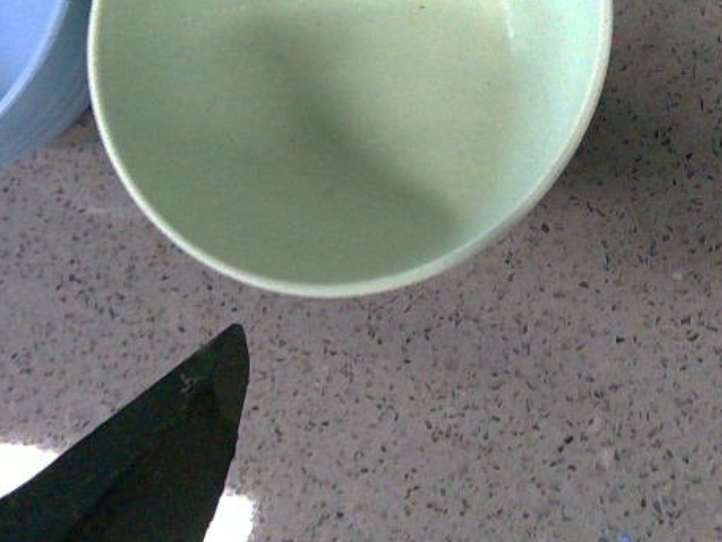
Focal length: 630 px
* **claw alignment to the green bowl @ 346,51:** 0.039 meters to the left; 0.008 meters up
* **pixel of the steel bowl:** steel bowl not found
